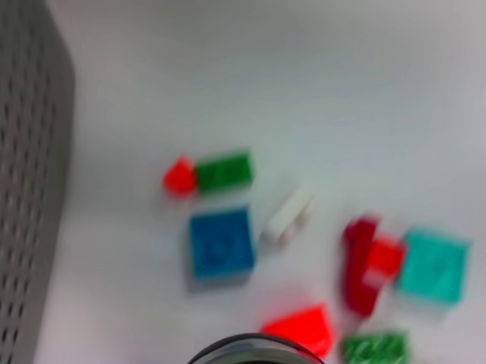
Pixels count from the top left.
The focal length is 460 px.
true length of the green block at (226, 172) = 3.1 centimeters
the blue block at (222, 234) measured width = 3.2 centimeters
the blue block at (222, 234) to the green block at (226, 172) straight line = 3.6 centimeters
